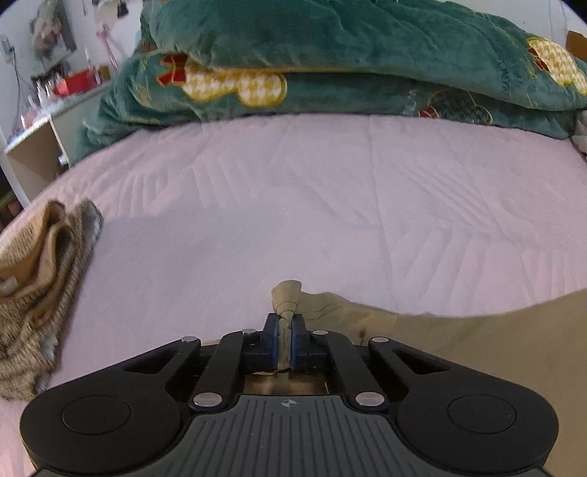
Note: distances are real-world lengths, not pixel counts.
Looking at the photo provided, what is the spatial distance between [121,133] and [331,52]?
0.504 meters

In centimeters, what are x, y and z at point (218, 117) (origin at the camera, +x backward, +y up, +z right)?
(-50.1, 27.7, -14.5)

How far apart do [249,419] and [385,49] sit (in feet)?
1.692

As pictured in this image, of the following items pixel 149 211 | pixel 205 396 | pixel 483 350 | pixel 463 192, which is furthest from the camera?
pixel 149 211

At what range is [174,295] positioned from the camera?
203 mm

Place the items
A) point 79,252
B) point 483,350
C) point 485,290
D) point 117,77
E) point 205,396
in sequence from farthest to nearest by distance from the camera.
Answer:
point 117,77, point 79,252, point 485,290, point 483,350, point 205,396

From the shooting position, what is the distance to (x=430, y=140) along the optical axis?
370 mm

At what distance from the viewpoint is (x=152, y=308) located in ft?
0.644

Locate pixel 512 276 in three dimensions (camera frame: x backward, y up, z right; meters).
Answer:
(-0.176, -0.019, 0.188)

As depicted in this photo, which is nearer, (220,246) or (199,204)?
(220,246)

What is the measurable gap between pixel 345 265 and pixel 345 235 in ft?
0.114

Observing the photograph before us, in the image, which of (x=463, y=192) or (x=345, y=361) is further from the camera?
(x=463, y=192)

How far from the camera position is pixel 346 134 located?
0.392 metres

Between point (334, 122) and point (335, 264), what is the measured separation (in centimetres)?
33.1

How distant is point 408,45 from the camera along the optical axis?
345mm

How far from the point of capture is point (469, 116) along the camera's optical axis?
42.8 centimetres

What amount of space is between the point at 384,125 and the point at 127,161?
1.548ft

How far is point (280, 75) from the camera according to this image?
420 mm

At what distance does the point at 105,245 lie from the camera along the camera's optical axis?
0.264 metres

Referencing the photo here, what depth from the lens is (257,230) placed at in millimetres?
249

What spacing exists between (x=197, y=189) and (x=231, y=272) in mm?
155

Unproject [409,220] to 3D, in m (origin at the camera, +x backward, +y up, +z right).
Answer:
(-0.237, 0.031, 0.111)

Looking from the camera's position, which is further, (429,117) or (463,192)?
(429,117)
